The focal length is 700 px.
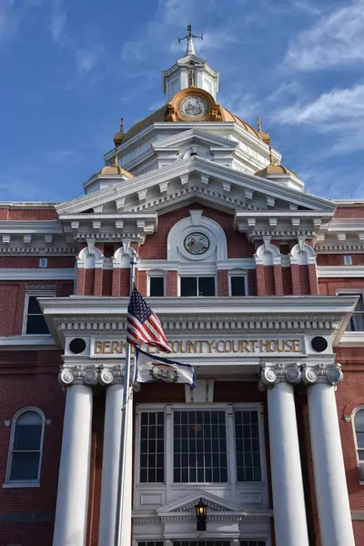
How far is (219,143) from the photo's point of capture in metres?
33.9

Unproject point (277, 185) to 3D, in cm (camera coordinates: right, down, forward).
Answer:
(320, -296, 2355)

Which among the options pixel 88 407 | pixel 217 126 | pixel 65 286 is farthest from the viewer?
pixel 217 126

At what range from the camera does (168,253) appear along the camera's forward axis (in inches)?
935

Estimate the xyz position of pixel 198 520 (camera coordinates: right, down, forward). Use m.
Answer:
(0.49, 7.20, 20.30)

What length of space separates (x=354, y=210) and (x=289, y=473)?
10.6m

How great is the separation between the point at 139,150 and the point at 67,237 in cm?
1455

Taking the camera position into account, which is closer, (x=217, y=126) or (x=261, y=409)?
(x=261, y=409)

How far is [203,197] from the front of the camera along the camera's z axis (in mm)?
24438

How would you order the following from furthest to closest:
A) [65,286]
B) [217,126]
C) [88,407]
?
1. [217,126]
2. [65,286]
3. [88,407]

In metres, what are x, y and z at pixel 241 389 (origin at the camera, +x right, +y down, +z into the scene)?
(1.90, 3.70, 22.33)

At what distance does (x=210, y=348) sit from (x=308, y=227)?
224 inches

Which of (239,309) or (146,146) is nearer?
(239,309)

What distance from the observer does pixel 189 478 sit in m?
21.2

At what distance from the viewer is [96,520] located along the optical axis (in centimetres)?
1998

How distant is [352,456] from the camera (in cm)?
2138

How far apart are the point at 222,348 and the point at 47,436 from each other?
6243mm

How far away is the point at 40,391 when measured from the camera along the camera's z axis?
2270 centimetres

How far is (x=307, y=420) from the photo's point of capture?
21.5 meters

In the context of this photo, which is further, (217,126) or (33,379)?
(217,126)

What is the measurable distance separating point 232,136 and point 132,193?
14376 millimetres

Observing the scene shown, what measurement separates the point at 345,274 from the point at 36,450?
12.0 metres

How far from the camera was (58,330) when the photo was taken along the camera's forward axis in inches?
834
